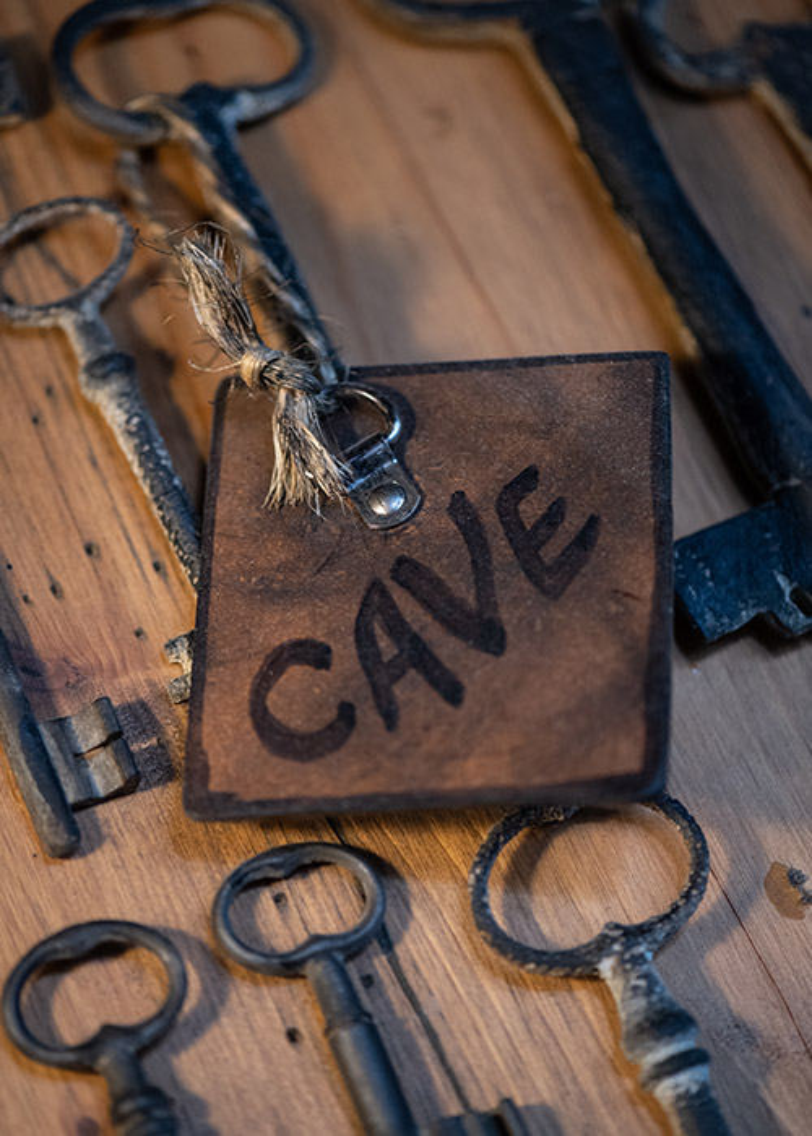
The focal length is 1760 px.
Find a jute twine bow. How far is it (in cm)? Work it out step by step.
Pixel: (263, 374)
Edge pixels: (195, 234), (328, 497)
Apparent size = √((328 − 195)² + (497 − 234)²) = 295 px
Actual size ≈ 4.3 cm
Distance from the camera = focal length × actual size ÷ apparent size = 1760 × 4.3 ÷ 295 = 25.7 cm
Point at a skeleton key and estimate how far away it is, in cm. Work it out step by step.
Pixel: (341, 995)
Edge pixels: (257, 856), (439, 1135)
Apparent size = √((439 − 257)² + (1135 − 856)²) = 333 px
Actual size ≈ 4.5 cm
Distance from the camera = focal length × actual size ÷ apparent size = 1760 × 4.5 ÷ 333 = 23.8 cm
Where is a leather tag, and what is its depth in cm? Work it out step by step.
Pixel: (444, 602)
Edge pixels: (190, 763), (668, 461)
Apparent size = √((668 − 190)² + (763 − 461)²) = 565 px
Actual size ≈ 7.9 cm
Distance from the camera = focal length × actual size ÷ apparent size = 1760 × 7.9 ÷ 565 = 24.6 cm
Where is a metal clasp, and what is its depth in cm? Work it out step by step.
Pixel: (379, 469)
Edge pixels: (364, 387), (388, 528)
Apparent size = √((388 − 364)² + (528 − 387)²) = 143 px
Actual size ≈ 2.1 cm
Distance from the camera = focal length × actual size ÷ apparent size = 1760 × 2.1 ÷ 143 = 25.8 cm
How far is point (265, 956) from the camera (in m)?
0.239
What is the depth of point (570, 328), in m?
0.304
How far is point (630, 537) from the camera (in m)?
0.247
